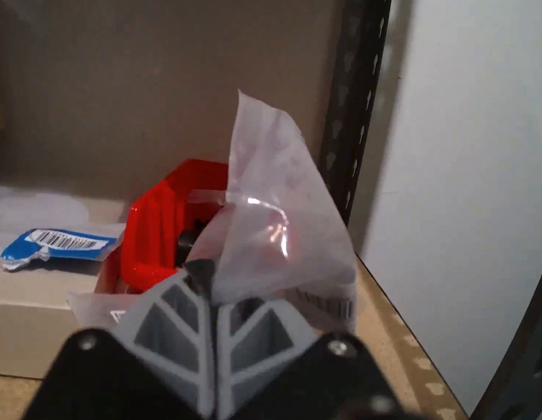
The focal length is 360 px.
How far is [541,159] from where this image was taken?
481mm

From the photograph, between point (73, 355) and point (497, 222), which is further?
point (497, 222)

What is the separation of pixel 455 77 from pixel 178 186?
36.0 cm

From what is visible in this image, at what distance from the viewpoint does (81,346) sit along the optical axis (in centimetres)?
7.3

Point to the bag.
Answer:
(271, 201)

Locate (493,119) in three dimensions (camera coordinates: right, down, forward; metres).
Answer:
(0.288, -0.112, 0.452)

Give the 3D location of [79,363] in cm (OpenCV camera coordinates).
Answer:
(-3.9, 3.3, 6.9)

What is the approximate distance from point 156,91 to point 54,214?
0.676 ft

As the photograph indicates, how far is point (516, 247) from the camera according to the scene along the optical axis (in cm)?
52.8

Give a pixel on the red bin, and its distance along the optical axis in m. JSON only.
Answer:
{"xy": [155, 236], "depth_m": 0.237}

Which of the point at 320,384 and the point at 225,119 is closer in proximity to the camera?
the point at 320,384

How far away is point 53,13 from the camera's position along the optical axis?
0.338m

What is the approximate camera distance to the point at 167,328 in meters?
0.091

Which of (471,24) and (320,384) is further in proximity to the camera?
(471,24)

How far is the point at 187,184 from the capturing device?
31.1 cm

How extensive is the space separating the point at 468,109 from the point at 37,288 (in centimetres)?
49.0

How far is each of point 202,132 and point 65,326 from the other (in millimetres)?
296

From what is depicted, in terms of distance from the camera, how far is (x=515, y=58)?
1.398 feet

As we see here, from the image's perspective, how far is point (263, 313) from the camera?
97 millimetres
